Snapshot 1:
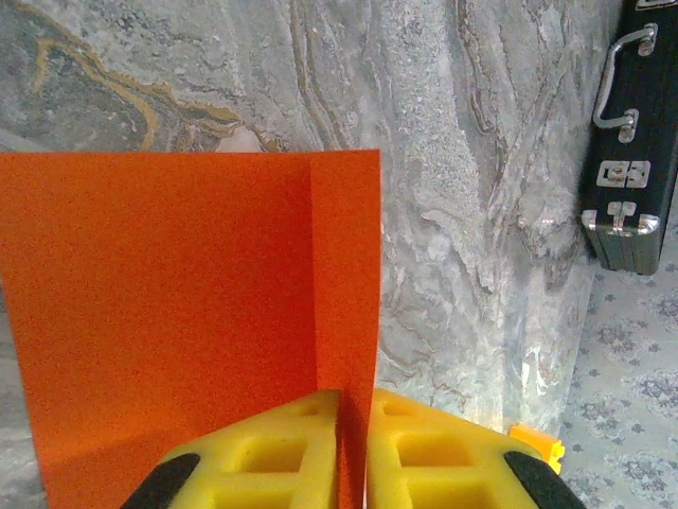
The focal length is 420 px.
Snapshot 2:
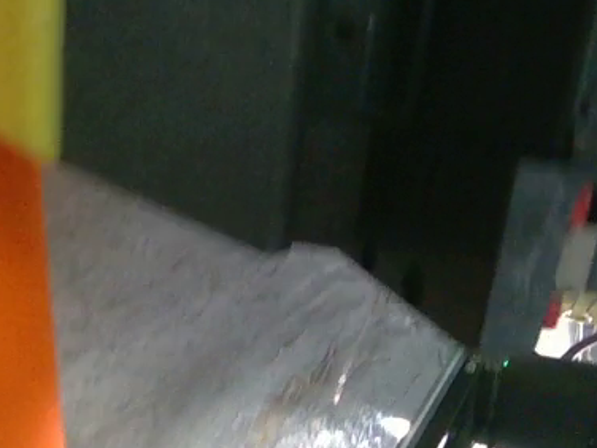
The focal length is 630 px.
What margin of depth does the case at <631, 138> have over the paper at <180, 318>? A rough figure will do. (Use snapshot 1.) The extra depth of the case at <631, 138> over the paper at <180, 318> is 28 cm.
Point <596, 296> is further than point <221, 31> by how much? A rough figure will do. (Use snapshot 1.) Along the optical axis, point <596, 296> lies beyond point <221, 31> by 52 cm.
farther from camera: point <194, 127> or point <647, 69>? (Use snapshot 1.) Measured from the camera, the farther of point <194, 127> and point <647, 69> is point <647, 69>.
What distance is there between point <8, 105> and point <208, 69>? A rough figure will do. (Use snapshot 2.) The vector from point <8, 105> to point <208, 69> has a length of 3 cm.
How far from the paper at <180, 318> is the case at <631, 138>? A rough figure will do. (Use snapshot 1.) The distance of the case at <631, 138> from the paper at <180, 318> is about 45 cm.
